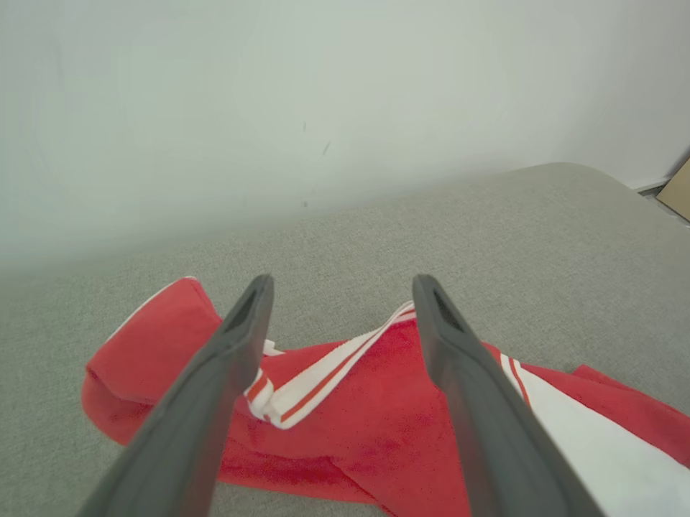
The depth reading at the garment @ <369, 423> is 0.203 m.
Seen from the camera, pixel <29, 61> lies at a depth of 0.271 m.
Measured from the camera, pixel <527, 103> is 0.563 m away.
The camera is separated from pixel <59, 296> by 0.279 m.
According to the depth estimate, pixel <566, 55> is 0.526 m from the camera.
